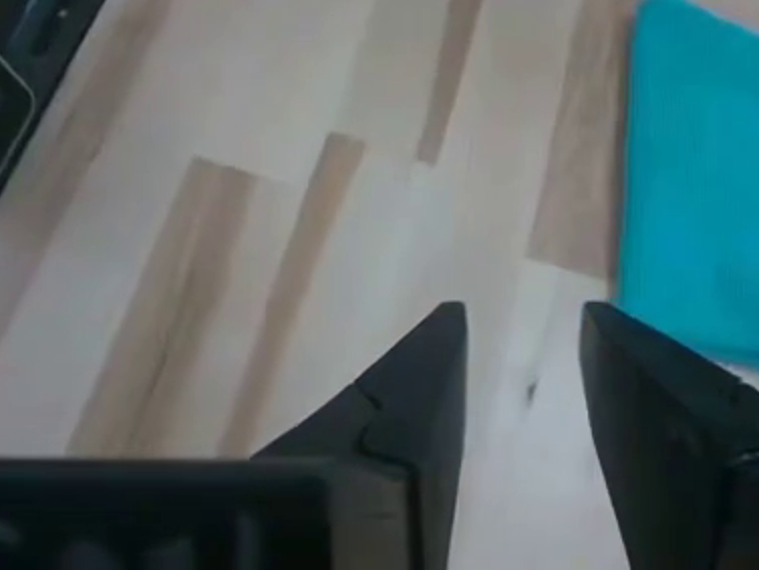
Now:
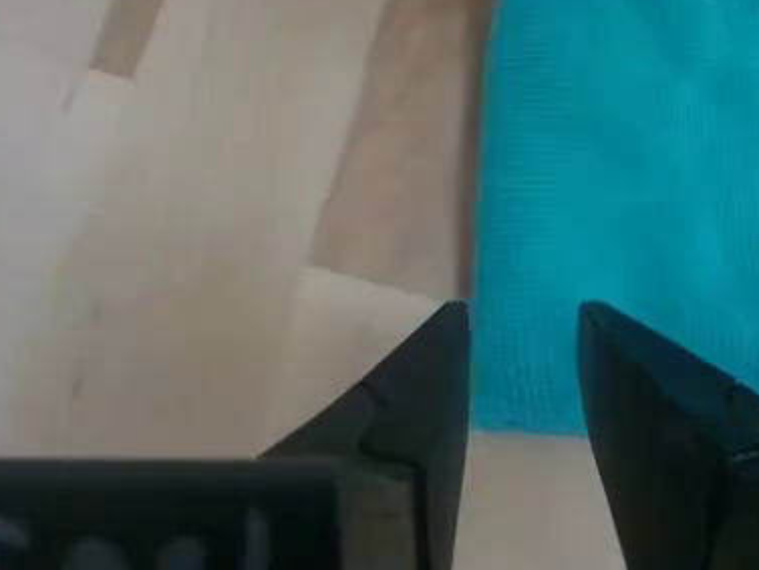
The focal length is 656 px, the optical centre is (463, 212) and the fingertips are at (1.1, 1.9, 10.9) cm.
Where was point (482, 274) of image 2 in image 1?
[624, 265]
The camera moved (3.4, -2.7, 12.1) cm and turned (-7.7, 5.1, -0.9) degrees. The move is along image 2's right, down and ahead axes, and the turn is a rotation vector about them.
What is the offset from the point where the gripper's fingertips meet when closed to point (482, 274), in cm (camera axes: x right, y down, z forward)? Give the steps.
Match in image 1: (624, 265)
Lens distortion: small
Corrected for the turn = (624, 265) rotated by (7.7, -5.1, 0.9) degrees = (563, 179)
Disparity in y = 179 - 274 = -95 px
Pixels from centre = 179 - 212 = -33 px
Depth = (focal length * move down - pixels from centre * move ahead) / disparity = (656 * (-2.7) - (-33) * 12.1) / (-95) = (-1771.2 - (-399.3)) / (-95) = -1371.9 / (-95) = 14.4 cm
Right of the camera = (x - centre x) * depth / focal length = (482 - 463) * 14.4 / 656 = 0.4 cm
Down from the camera = (y - centre y) * depth / focal length = (274 - 212) * 14.4 / 656 = 1.4 cm
From the fingertips = (right, down, depth) - fingertips = (0.4, 1.4, 14.4) - (1.1, 1.9, 10.9) = (-0.7, -0.5, 3.5) cm
Between the fingers? no
